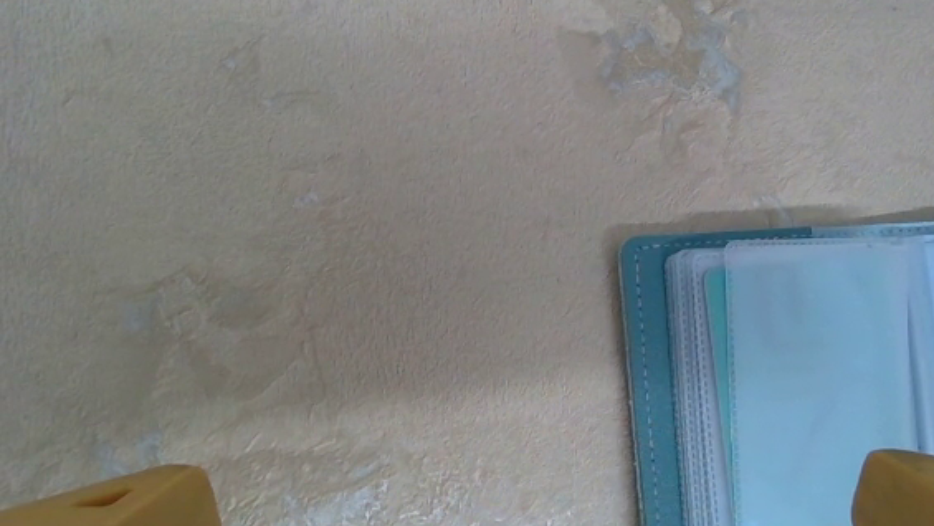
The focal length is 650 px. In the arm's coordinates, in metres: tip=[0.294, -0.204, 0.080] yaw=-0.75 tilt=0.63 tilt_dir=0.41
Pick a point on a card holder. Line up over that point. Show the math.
Card holder: pixel (794, 437)
Where the gripper would land: (451, 422)
Offset right in the image ≈ 0.088 m
Offset up in the image ≈ -0.005 m
Image right, in the arm's axes = (cos(yaw), sin(yaw)) = (cos(-0.75), sin(-0.75)) = (0.732, -0.682)
Image up, in the arm's axes = (-sin(yaw), cos(yaw)) = (0.682, 0.732)
Move = offset right × image right + offset up × image up = 0.088 × (0.732, -0.682) + (-0.005) × (0.682, 0.732) = (0.061, -0.064) m
New position = tip + move = (0.294, -0.204) + (0.061, -0.064) = (0.355, -0.268) m
Length of the move = √(0.061² + (-0.064)²) = 0.088 m
Lined up already (within 0.02 m)? 0.088 ≥ 0.02, so no
